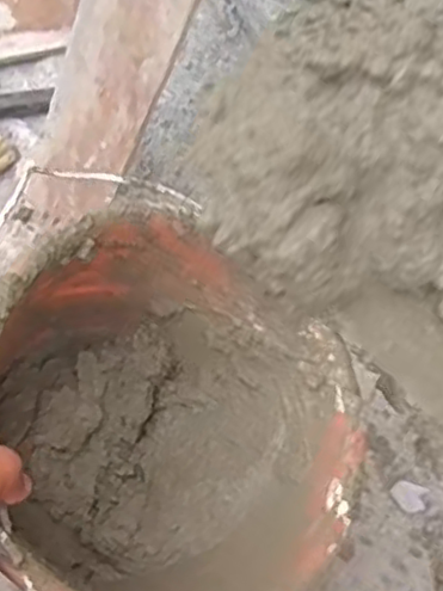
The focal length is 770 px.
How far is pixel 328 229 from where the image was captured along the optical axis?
145mm

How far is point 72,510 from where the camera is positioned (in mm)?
472

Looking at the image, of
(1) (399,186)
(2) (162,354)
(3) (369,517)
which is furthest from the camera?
(3) (369,517)

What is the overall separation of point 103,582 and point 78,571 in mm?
18

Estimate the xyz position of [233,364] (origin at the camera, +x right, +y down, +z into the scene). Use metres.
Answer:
(0.008, 0.047, 0.518)

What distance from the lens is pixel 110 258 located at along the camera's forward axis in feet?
1.49

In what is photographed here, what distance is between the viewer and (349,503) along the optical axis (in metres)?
0.45

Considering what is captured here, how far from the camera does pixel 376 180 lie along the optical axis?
0.517 ft

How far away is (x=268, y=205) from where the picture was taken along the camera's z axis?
14.5 centimetres

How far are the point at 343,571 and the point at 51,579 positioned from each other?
36.3 cm

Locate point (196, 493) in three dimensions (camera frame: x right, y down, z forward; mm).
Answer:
(-16, 131, 499)

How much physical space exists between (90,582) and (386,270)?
1.236 feet

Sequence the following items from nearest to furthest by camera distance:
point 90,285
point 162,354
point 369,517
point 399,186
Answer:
point 399,186 < point 90,285 < point 162,354 < point 369,517

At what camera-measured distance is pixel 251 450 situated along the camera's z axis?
506 mm

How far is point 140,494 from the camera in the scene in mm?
504

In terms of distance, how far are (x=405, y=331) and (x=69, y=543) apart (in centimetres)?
36.4

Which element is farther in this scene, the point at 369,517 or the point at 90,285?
the point at 369,517

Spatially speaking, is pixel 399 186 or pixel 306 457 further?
pixel 306 457

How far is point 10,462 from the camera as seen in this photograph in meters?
0.32

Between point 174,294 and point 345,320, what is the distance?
13.58 inches

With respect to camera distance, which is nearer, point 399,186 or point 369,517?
point 399,186

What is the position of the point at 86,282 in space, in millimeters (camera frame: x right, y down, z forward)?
(-82, -8, 465)

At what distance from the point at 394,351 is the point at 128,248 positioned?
1.019ft
